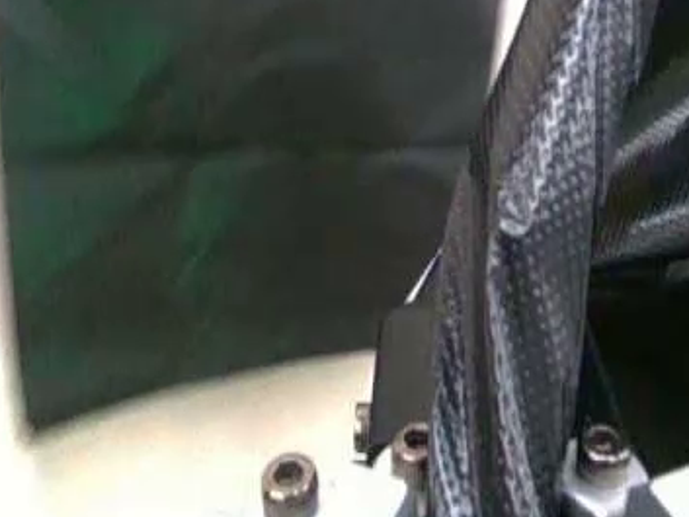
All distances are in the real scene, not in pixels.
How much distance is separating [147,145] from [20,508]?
0.728 ft

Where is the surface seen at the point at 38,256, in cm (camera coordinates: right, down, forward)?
(-15.0, 0.0, 33.0)

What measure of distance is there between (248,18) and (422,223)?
0.523ft

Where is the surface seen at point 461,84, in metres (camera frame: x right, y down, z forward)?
(0.077, -0.084, 0.406)

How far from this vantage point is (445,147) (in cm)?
41.8

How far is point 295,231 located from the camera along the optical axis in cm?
38.9

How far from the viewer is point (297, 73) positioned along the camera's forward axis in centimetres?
35.5

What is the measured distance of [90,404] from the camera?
370mm

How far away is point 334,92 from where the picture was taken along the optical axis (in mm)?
368

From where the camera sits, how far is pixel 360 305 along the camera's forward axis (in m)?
0.43

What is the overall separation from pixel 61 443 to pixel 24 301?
0.391 feet

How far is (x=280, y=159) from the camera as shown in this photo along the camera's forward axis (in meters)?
0.37

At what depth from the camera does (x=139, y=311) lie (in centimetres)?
36.3

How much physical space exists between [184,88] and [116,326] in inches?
4.18

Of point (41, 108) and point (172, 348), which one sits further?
point (172, 348)

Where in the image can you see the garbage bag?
(522, 463)
